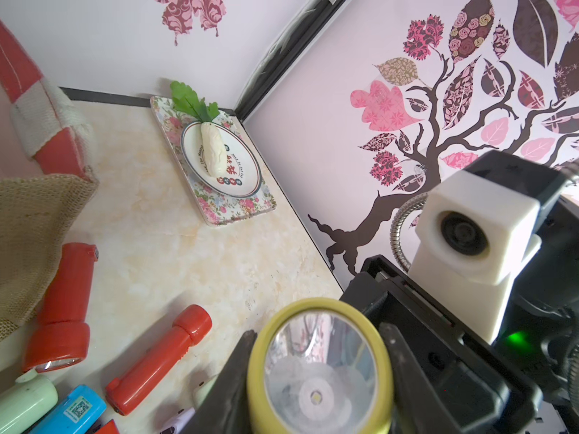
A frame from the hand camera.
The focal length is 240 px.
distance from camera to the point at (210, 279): 443mm
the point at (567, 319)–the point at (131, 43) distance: 678mm
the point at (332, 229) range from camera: 758mm
